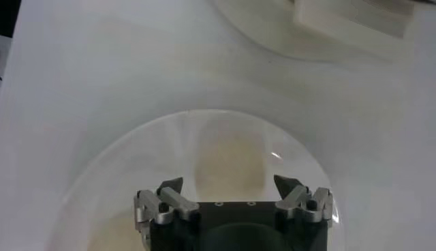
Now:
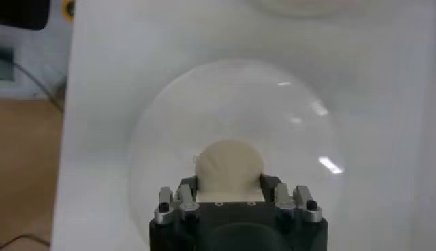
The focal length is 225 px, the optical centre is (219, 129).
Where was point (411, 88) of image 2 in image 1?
[425, 152]
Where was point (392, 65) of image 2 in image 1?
[403, 123]
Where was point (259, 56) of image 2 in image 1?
[239, 104]
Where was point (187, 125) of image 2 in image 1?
[138, 185]
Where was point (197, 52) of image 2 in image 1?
[162, 95]
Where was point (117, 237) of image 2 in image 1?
out of view
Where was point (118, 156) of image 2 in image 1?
[45, 219]
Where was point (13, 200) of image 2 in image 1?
out of view
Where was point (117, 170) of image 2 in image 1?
[41, 237]
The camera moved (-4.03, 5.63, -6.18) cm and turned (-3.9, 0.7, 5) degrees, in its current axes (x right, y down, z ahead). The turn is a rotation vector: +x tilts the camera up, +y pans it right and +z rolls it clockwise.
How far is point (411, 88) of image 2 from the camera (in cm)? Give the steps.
Match in image 1: (425, 152)
Lens distortion: small
Corrected for the turn = (425, 152) rotated by (3.9, -0.7, -5) degrees = (420, 119)
Disparity in y = 119 - 88 = 31 px
Pixels from centre = 119 - 129 = -10 px
Depth = (focal length · move down - pixels from centre · move ahead) / disparity = (225 · 5.63 - (-10) · (-6.18)) / 31 = (1266.75 - 61.8) / 31 = 1204.95 / 31 = 38.9 cm
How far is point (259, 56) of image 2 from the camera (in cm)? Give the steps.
Match in image 1: (239, 104)
Lens distortion: small
Corrected for the turn = (239, 104) rotated by (3.9, -0.7, -5) degrees = (233, 87)
Disparity in y = 87 - 56 = 31 px
Pixels from centre = 87 - 129 = -42 px
Depth = (focal length · move down - pixels from centre · move ahead) / disparity = (225 · 5.63 - (-42) · (-6.18)) / 31 = (1266.75 - 259.56) / 31 = 1007.19 / 31 = 32.5 cm
